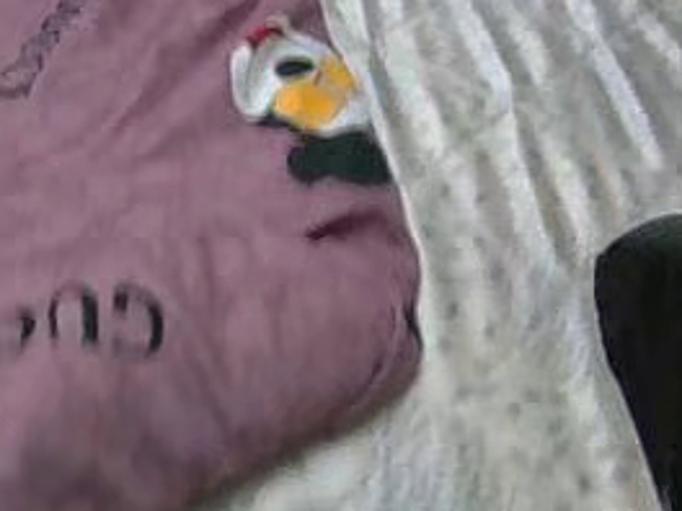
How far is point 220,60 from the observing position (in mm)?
554

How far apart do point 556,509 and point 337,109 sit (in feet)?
0.749

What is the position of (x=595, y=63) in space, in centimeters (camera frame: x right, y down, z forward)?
(14.8, -11.4, 64.3)

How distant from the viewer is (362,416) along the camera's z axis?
43.1 cm

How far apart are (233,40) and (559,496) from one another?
11.44 inches

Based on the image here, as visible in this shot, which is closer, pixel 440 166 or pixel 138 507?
pixel 138 507

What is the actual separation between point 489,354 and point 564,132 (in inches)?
6.78

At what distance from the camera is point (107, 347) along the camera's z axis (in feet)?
1.144

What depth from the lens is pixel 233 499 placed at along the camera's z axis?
1.315 ft

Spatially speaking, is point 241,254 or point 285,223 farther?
point 285,223

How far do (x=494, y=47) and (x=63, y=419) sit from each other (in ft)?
1.324

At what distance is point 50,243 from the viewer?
15.14 inches

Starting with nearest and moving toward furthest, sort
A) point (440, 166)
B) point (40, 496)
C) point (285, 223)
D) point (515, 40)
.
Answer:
point (40, 496) < point (285, 223) < point (440, 166) < point (515, 40)

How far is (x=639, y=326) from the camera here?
4.06 inches

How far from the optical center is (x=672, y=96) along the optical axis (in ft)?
2.060

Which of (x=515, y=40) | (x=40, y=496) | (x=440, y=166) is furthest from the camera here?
(x=515, y=40)

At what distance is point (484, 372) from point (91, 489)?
0.191 meters

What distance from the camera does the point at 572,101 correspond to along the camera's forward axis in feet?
2.009

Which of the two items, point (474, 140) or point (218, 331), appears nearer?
point (218, 331)

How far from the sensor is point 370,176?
20.11 inches

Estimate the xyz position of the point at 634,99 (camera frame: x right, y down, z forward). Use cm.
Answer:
(16.4, -8.9, 62.1)

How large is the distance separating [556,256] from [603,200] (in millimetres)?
53

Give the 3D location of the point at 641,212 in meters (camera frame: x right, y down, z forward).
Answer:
(0.147, -0.022, 0.551)
